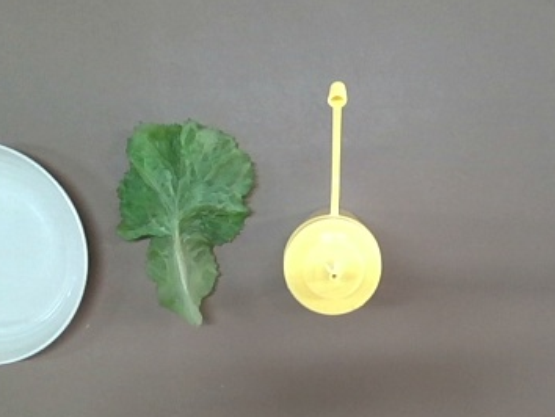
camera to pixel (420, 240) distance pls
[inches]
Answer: approx. 21 inches
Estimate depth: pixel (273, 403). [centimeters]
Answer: approx. 55 centimeters
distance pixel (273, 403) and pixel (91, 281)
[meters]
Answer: approx. 0.20 meters
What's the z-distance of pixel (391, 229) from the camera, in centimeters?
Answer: approx. 53 centimeters
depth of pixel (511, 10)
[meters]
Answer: approx. 0.52 meters
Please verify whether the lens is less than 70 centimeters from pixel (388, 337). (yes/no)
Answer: yes
